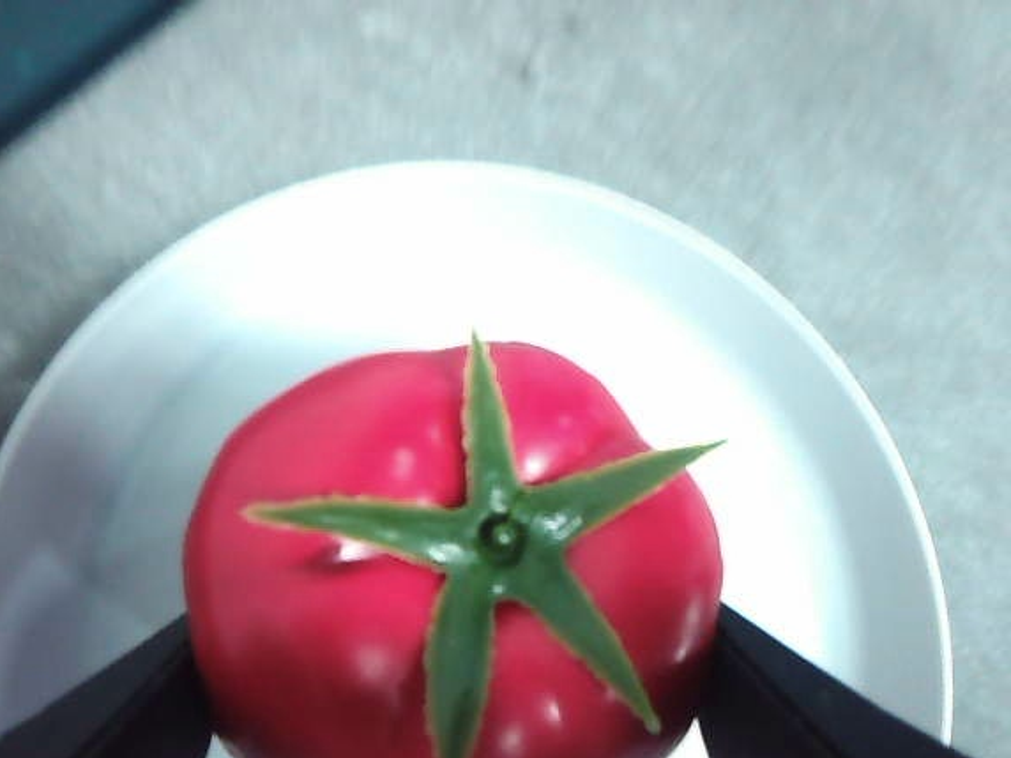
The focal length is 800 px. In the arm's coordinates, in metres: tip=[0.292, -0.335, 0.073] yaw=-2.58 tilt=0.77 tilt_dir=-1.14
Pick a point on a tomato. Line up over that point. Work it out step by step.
Tomato: at (446, 601)
Where the gripper would land: (465, 617)
Offset right in the image ≈ -0.006 m
Offset up in the image ≈ -0.001 m
Image right, in the arm's axes = (cos(yaw), sin(yaw)) = (cos(-2.58), sin(-2.58)) = (-0.846, -0.533)
Image up, in the arm's axes = (-sin(yaw), cos(yaw)) = (0.533, -0.846)
Move = offset right · image right + offset up · image up = -0.006 · (-0.846, -0.533) + (-0.001) · (0.533, -0.846) = (0.005, 0.004) m
New position = tip + move = (0.292, -0.335) + (0.005, 0.004) = (0.297, -0.331) m
Length of the move = √(0.005² + 0.004²) = 0.006 m
Lined up to begin with (within 0.02 m)? 0.006 < 0.02, so yes
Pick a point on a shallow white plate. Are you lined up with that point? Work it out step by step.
Shallow white plate: at (410, 265)
Where the gripper would land: (465, 617)
Offset right in the image ≈ -0.008 m
Offset up in the image ≈ 0.087 m
Image right, in the arm's axes = (cos(yaw), sin(yaw)) = (cos(-2.58), sin(-2.58)) = (-0.846, -0.533)
Image up, in the arm's axes = (-sin(yaw), cos(yaw)) = (0.533, -0.846)
Move = offset right · image right + offset up · image up = -0.008 · (-0.846, -0.533) + 0.087 · (0.533, -0.846) = (0.053, -0.069) m
New position = tip + move = (0.292, -0.335) + (0.053, -0.069) = (0.345, -0.404) m
Length of the move = √(0.053² + (-0.069)²) = 0.087 m
Lined up (within 0.02 m)? 0.087 ≥ 0.02, so no
